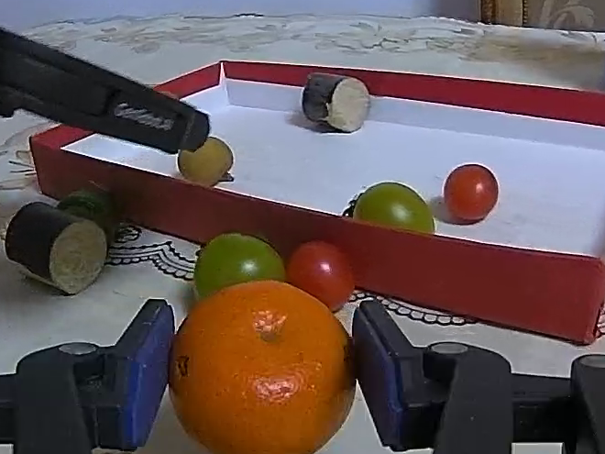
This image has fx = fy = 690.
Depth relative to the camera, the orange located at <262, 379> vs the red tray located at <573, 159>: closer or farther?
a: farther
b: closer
b
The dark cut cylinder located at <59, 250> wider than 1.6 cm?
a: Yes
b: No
a
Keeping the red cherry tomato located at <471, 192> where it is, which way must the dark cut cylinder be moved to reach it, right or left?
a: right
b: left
a
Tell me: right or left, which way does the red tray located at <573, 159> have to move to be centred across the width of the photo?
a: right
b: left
b
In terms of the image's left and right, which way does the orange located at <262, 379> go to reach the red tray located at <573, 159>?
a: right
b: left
a
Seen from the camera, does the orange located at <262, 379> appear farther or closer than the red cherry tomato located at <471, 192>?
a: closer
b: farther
a
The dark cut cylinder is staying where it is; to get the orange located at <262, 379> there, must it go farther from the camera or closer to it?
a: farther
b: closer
a
